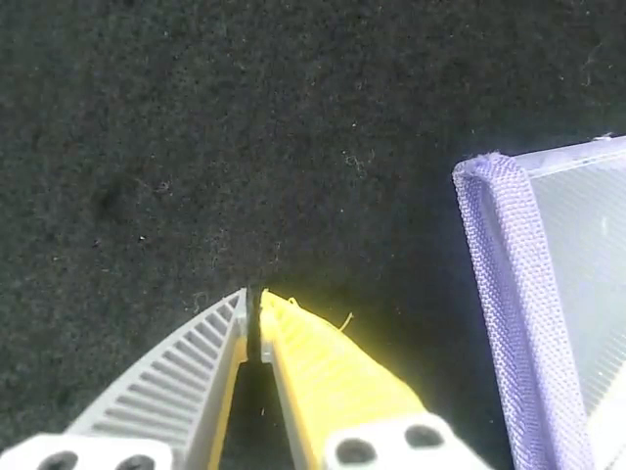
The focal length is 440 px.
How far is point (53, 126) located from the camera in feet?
0.428

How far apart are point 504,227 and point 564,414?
0.167 feet

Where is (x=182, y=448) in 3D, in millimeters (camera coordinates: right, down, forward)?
(-19, 35, 72)

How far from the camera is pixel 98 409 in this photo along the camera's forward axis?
0.267 ft

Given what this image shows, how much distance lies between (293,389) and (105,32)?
11.5 centimetres

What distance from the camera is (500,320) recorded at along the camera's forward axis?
0.440 ft

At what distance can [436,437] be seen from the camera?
74 millimetres

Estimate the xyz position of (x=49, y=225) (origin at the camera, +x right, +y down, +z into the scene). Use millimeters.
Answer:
(-73, -1, 130)

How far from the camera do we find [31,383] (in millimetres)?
127

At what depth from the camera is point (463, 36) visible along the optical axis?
143mm

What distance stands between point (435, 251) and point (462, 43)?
6.7cm

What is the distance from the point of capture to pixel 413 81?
0.464 feet

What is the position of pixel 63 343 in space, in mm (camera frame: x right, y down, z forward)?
(-68, 33, 128)

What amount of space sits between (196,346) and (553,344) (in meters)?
0.091

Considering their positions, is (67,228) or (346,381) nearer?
(346,381)

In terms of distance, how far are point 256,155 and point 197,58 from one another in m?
0.034

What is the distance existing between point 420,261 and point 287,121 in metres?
0.060

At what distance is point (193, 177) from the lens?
0.439 ft

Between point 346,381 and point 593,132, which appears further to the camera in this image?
point 593,132

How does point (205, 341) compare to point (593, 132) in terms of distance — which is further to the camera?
point (593, 132)

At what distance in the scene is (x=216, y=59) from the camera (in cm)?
13.6
